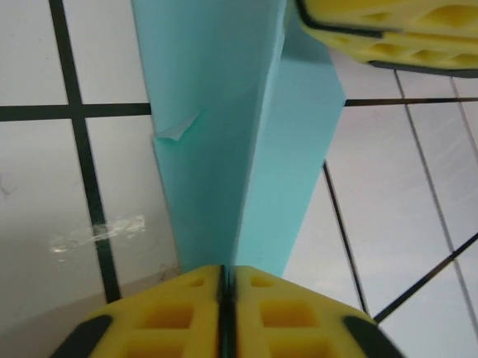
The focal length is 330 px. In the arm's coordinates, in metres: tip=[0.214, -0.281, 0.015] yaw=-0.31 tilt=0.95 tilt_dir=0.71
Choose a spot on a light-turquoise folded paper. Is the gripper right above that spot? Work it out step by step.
Light-turquoise folded paper: at (207, 85)
Where the gripper would land: (209, 279)
Offset right in the image ≈ -0.003 m
Offset up in the image ≈ 0.065 m
Image right, in the arm's axes = (cos(yaw), sin(yaw)) = (cos(-0.31), sin(-0.31)) = (0.952, -0.305)
Image up, in the arm's axes = (-sin(yaw), cos(yaw)) = (0.305, 0.952)
Move = offset right × image right + offset up × image up = -0.003 × (0.952, -0.305) + 0.065 × (0.305, 0.952) = (0.017, 0.063) m
Target = tip + move = (0.214, -0.281) + (0.017, 0.063) = (0.231, -0.218) m
Length of the move = √(0.017² + 0.063²) = 0.065 m
Lined up (within 0.02 m)? 0.065 ≥ 0.02, so no
